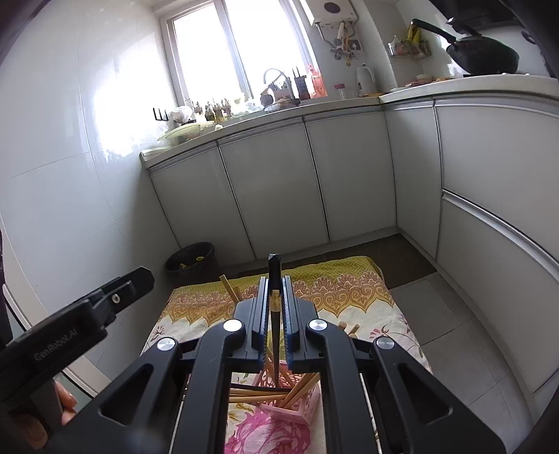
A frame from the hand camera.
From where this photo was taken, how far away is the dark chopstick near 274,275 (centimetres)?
about 11.8cm
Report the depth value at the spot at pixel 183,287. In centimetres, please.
about 64.7cm
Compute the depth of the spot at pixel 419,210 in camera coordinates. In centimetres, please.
about 79.7cm
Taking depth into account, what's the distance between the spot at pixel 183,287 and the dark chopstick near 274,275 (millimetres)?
about 629mm
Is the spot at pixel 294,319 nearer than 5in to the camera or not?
yes
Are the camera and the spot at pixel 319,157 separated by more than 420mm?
yes
